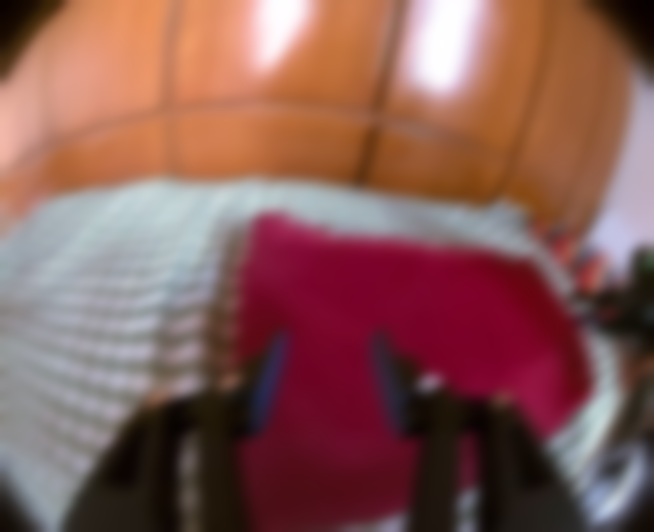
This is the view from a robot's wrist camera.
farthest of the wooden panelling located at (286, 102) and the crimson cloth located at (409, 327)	the wooden panelling
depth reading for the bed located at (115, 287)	22.5cm
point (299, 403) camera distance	14.8cm
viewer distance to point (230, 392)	6.9cm
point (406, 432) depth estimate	6.5cm
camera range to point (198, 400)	6.7cm
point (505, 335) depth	21.5cm
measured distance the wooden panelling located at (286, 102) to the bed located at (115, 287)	40.9cm
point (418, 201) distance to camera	47.8cm
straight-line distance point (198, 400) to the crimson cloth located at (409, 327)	17.7cm
